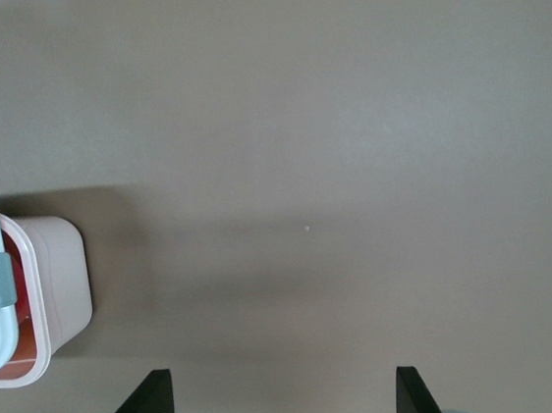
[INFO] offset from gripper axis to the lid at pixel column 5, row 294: left: 35 cm; down: 4 cm
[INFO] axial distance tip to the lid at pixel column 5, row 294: 28 cm
